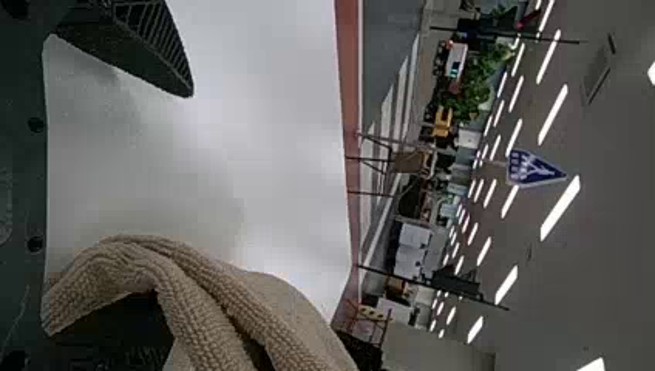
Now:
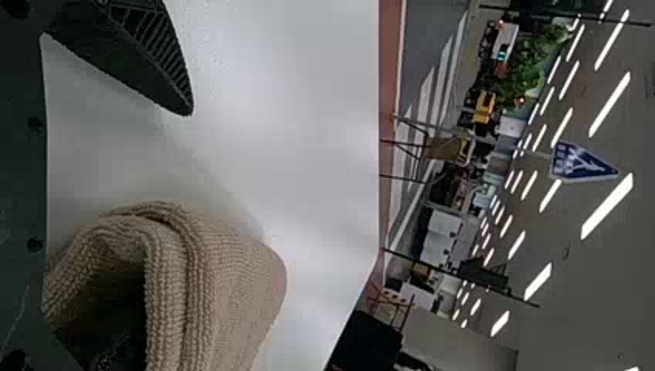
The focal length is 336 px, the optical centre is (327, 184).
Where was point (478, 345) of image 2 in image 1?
[455, 353]
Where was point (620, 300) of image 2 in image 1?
[580, 295]
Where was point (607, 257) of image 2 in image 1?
[565, 255]
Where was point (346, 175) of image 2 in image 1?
[316, 189]
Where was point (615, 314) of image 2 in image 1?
[577, 309]
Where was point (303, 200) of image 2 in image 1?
[275, 214]
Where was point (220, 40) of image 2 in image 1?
hidden
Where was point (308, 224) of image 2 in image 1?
[281, 239]
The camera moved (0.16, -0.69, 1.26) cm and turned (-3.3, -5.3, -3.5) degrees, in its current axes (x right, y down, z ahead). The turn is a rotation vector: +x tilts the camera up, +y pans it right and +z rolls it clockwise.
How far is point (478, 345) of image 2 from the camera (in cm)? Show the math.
Match in image 1: (455, 353)
Lens distortion: small
With the camera's turn undone = (455, 353) rotated by (3.3, 5.3, 3.5) degrees = (477, 344)
Disparity in x = 477 - 478 = -1 px, too small to triangulate
Depth by eye ≈ 547.8 cm
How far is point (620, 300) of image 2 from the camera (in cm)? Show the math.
Match in image 1: (580, 295)
Lens distortion: small
With the camera's turn undone = (580, 295) rotated by (3.3, 5.3, 3.5) degrees = (619, 299)
Disparity in x = 619 - 620 = -1 px, too small to triangulate
Depth by eye ≈ 361.0 cm
